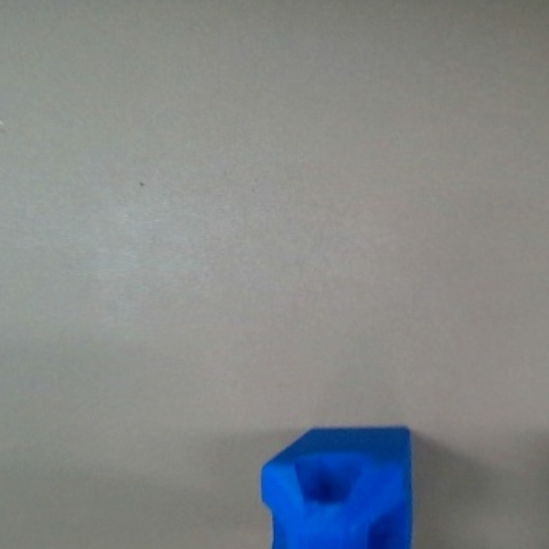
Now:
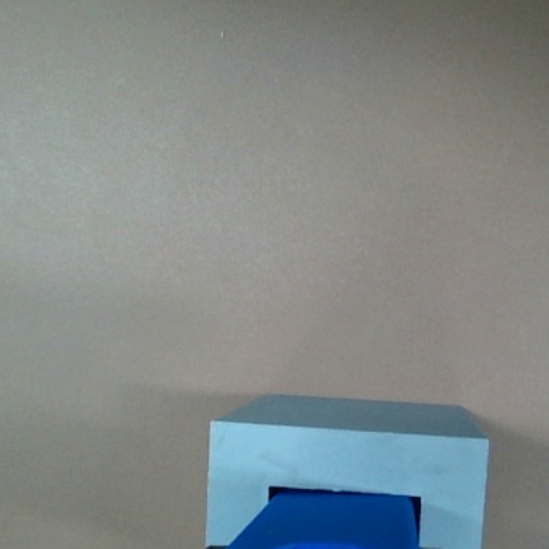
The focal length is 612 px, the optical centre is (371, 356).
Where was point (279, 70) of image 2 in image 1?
out of view
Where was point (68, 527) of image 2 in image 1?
out of view
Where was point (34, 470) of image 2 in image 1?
[442, 524]
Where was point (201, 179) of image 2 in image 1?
out of view
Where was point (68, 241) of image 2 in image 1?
[467, 282]
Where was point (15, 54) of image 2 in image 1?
[398, 98]
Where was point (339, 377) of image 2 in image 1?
out of view
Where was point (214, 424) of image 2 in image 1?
out of view
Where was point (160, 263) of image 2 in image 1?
out of view
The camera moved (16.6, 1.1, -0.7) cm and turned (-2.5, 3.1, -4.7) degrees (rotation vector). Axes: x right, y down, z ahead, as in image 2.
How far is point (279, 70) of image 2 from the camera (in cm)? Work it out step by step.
Same point in image 1: out of view, so can't triangulate
Depth ≈ 26.7 cm
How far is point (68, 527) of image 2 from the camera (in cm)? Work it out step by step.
Same point in image 1: out of view, so can't triangulate
Depth ≈ 27.9 cm
